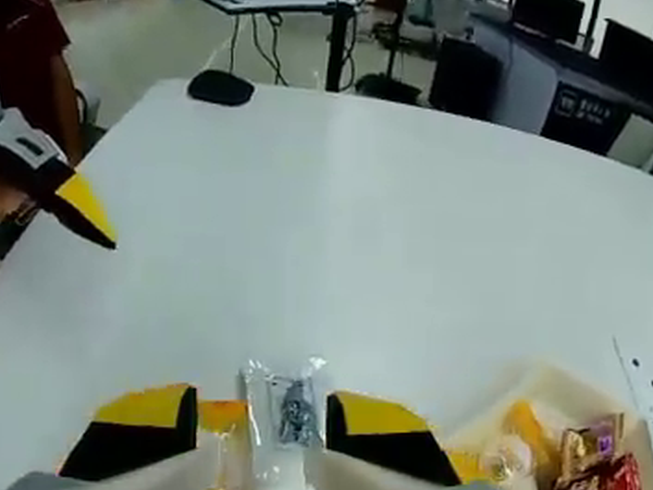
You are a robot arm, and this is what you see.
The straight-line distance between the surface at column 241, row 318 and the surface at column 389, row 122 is 38.5 cm.
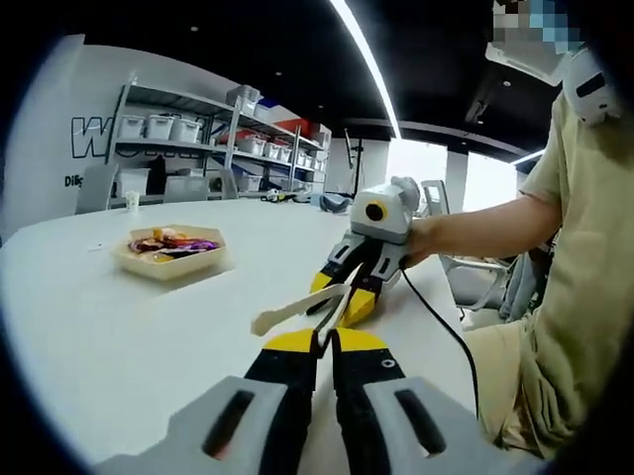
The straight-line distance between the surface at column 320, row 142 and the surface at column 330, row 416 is 496.4 cm.
